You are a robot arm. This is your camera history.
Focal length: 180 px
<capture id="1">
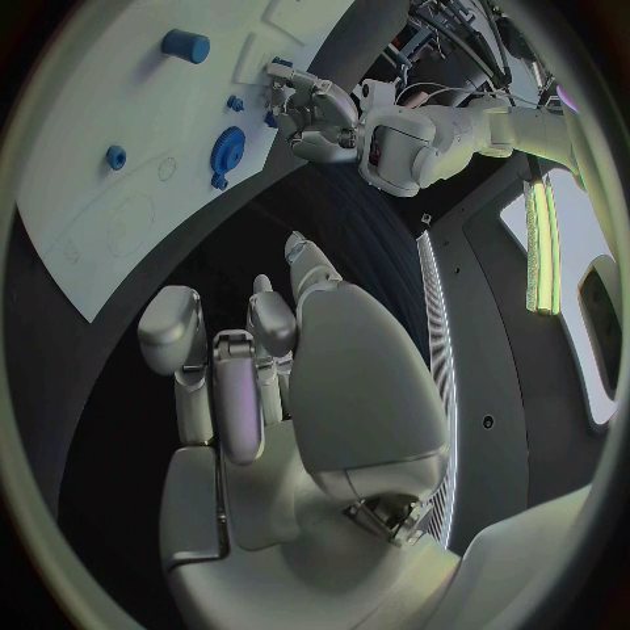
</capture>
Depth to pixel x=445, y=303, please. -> 1.60 m
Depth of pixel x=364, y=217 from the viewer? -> 1.52 m
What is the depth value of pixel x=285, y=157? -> 0.42 m
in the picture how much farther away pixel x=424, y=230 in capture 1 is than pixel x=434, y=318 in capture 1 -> 1.00 m
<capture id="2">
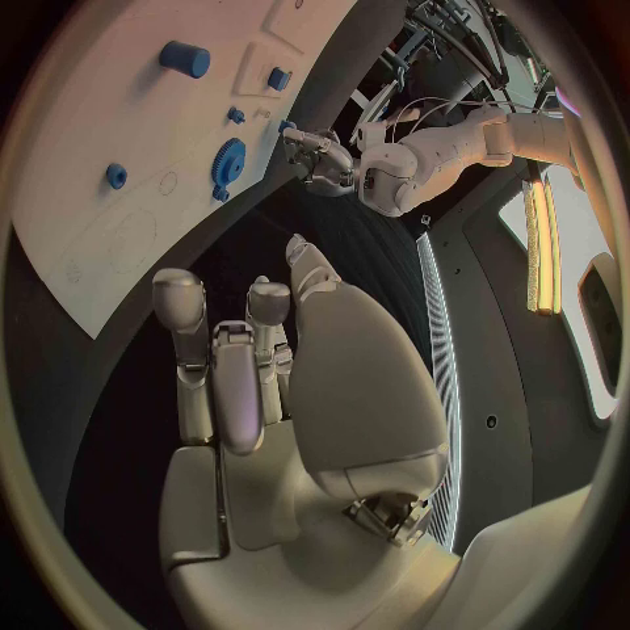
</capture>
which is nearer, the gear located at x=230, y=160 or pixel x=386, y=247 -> the gear located at x=230, y=160
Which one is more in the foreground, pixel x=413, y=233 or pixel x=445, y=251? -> pixel x=445, y=251
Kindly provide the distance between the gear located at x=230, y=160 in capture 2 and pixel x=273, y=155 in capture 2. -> 0.19 m
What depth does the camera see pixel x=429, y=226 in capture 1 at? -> 2.53 m
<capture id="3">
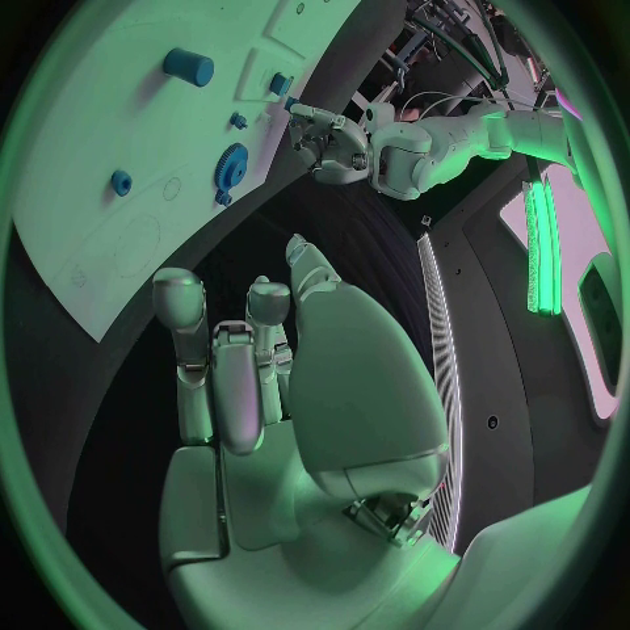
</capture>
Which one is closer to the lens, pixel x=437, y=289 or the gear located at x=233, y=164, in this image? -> the gear located at x=233, y=164
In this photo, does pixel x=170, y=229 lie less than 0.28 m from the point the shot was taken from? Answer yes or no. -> yes
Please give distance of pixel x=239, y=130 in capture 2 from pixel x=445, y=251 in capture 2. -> 2.71 m
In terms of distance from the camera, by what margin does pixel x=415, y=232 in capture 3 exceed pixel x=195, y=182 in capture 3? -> 2.42 m
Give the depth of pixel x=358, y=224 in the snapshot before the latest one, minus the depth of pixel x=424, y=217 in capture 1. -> -1.09 m
